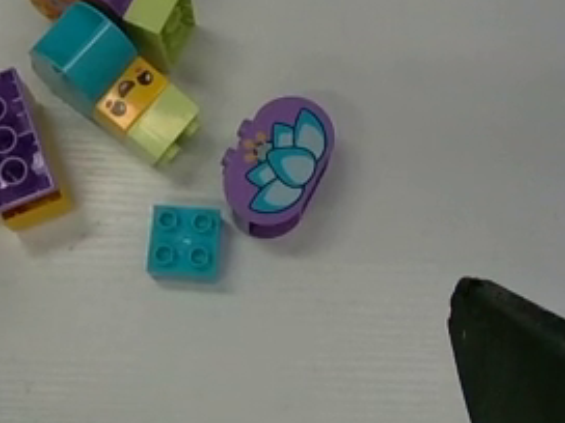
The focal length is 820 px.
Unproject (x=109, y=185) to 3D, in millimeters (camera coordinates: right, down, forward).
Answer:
(-85, -13, 395)

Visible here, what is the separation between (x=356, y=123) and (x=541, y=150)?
89mm

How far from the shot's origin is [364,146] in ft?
1.327

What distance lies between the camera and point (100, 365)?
374 millimetres

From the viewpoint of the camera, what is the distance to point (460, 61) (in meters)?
0.417

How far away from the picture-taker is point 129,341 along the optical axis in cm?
37.8

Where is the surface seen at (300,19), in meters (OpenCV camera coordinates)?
(0.008, -0.099, 0.420)

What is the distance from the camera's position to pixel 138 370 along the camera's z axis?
37.5 cm

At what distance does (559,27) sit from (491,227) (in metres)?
0.111

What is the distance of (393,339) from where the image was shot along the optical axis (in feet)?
1.255

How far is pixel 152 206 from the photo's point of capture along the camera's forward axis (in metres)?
0.377

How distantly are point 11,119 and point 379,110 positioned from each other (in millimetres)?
178

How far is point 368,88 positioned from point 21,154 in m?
0.172

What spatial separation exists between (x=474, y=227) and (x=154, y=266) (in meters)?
0.151

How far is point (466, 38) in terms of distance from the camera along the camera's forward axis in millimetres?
420

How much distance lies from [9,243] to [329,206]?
0.510 ft

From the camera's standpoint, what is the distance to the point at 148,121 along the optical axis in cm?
37.0

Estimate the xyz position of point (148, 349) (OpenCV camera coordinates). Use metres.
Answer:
(-0.063, 0.064, 0.377)
